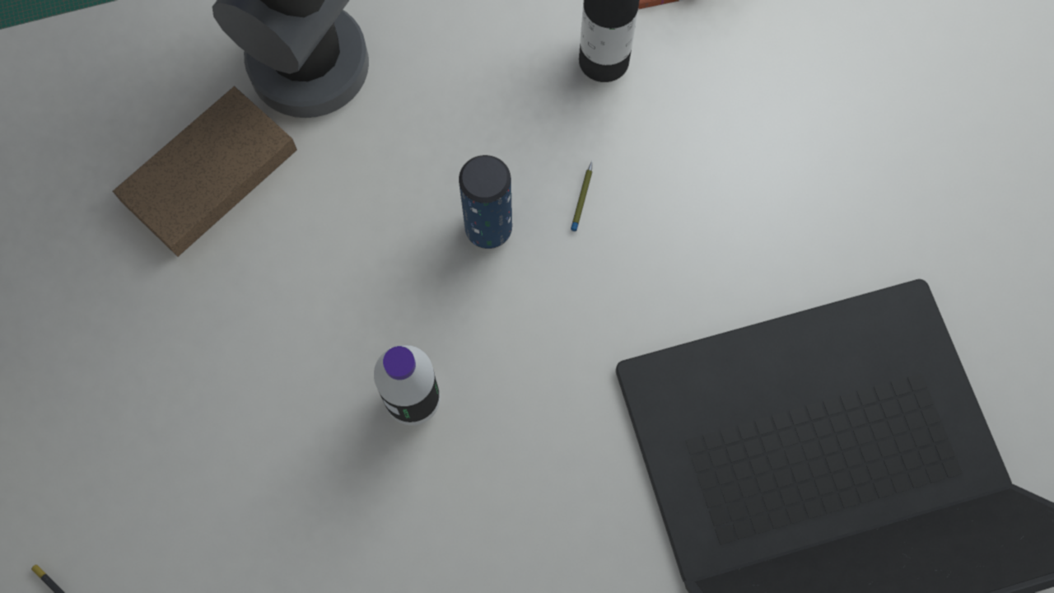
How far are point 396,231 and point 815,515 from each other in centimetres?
54.1

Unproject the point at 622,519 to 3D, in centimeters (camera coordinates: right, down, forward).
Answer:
(9.8, 22.8, 118.3)

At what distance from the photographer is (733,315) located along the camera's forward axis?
1255mm

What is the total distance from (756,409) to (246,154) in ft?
2.039

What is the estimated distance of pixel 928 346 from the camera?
1.231 m

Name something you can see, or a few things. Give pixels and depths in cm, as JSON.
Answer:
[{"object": "box", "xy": [205, 170], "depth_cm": 127.7}, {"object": "bottle", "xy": [407, 385], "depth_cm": 110.5}]

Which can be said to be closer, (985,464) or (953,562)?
(953,562)

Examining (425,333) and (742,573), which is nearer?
(742,573)

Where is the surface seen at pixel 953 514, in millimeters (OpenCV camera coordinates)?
(423, 216, 1144)

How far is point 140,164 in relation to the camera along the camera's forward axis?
1.313 m

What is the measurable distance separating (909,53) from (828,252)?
10.90 inches

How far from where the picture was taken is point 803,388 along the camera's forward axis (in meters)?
1.216

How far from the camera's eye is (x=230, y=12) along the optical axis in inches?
46.43

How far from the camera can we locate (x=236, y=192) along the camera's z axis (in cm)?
127.7

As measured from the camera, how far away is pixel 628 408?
3.971 ft

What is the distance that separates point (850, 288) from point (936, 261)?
0.340 ft

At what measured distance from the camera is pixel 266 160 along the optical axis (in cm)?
128.2

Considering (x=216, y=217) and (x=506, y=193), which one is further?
(x=216, y=217)
